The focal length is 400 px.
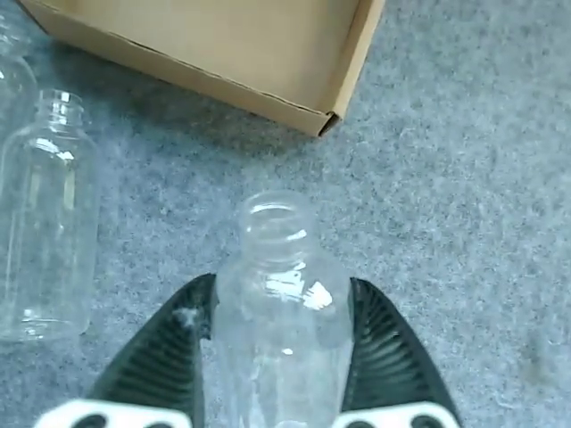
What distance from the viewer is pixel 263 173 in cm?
21.6

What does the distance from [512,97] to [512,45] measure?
1.24 inches

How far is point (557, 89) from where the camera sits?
0.240 m

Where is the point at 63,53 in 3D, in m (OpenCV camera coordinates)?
(-0.119, -0.082, 0.206)

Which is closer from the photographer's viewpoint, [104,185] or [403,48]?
[104,185]

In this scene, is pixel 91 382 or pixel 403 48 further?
pixel 403 48

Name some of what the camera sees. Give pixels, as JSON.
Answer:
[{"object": "uncapped bottle", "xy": [277, 233]}]

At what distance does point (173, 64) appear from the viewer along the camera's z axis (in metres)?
0.181

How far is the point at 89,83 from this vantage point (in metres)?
0.207

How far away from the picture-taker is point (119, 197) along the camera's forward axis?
0.679 ft

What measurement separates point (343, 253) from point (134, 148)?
0.123m

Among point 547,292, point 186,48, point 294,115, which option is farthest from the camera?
point 547,292

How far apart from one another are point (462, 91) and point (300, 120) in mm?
102

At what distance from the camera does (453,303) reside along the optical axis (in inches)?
8.89

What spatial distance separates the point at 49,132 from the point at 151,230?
0.070m

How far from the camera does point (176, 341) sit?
9.5 centimetres

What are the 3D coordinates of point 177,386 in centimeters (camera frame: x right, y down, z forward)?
(-2.5, 3.6, 8.6)

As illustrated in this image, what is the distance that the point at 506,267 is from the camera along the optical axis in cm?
23.1
